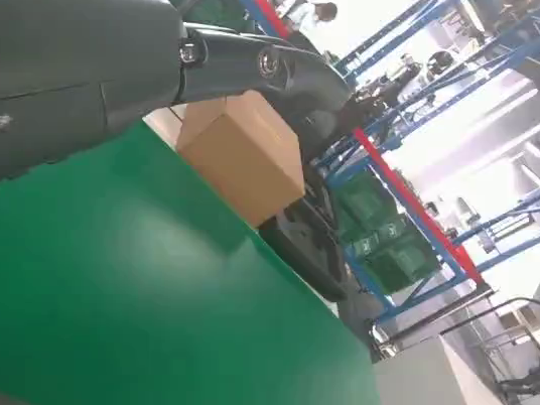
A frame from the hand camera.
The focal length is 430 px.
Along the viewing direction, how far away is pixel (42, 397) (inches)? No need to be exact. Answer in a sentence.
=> The distance from the camera to pixel (42, 397) is 12 in.
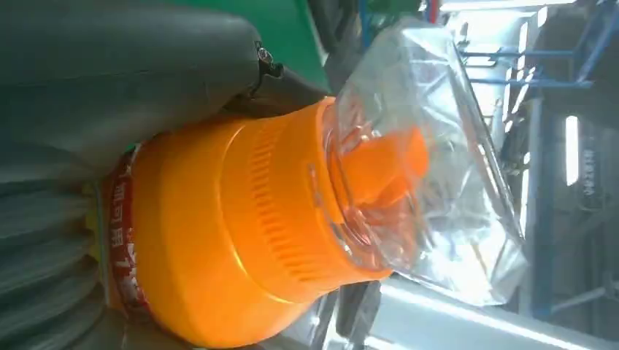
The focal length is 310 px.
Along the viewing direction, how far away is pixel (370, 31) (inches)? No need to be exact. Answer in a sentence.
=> The distance from the camera to pixel (370, 31) is 98 in.
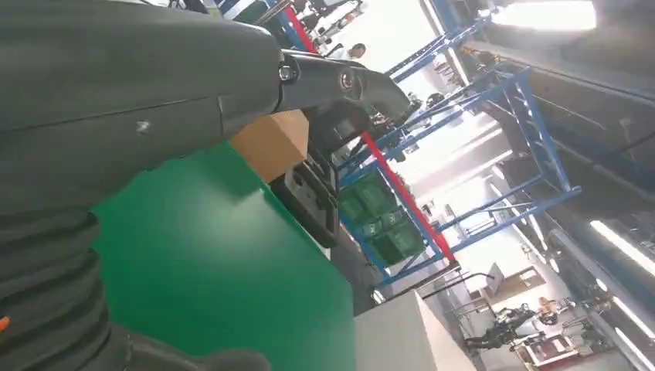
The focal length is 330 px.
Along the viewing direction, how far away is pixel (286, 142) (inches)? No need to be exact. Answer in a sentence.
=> The distance from the camera to pixel (286, 142) is 28 in.
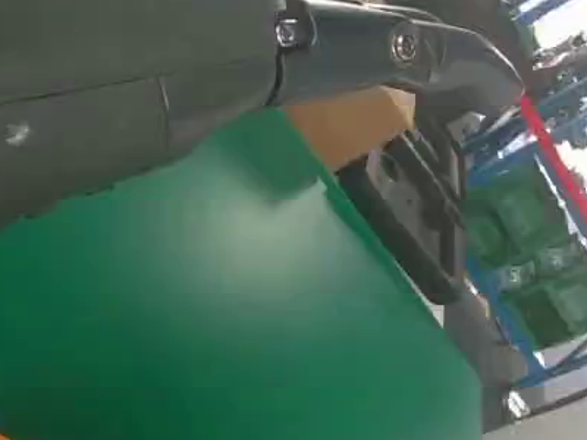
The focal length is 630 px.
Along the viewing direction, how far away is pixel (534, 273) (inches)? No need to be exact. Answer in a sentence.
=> The distance from the camera to pixel (534, 273) is 99 in.
